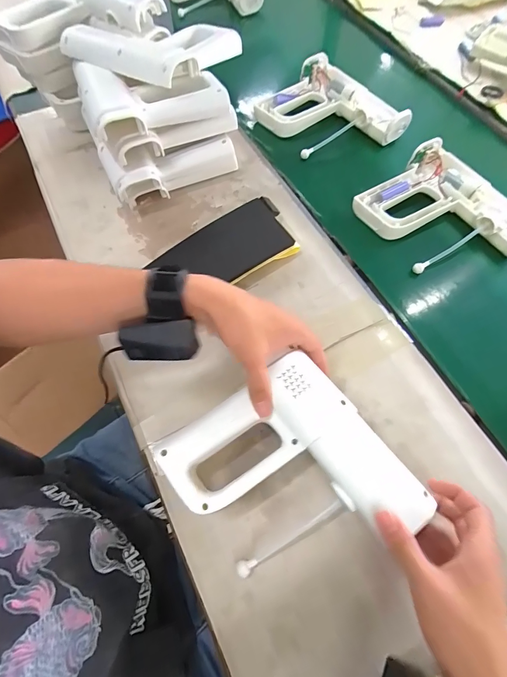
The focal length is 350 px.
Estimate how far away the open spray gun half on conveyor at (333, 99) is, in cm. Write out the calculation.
Edge pixels: (302, 65), (403, 133)
Actual size ≈ 20.8 cm
Apparent size = √((403 - 302)² + (133 - 65)²) = 122 px
Depth = focal length · actual size / apparent size = 350 · 20.8 / 122 = 59.7 cm
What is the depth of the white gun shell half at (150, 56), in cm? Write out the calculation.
Edge pixels: (61, 51), (242, 51)
Actual size ≈ 26.7 cm
Apparent size = 242 - 61 = 181 px
Depth = focal length · actual size / apparent size = 350 · 26.7 / 181 = 51.6 cm
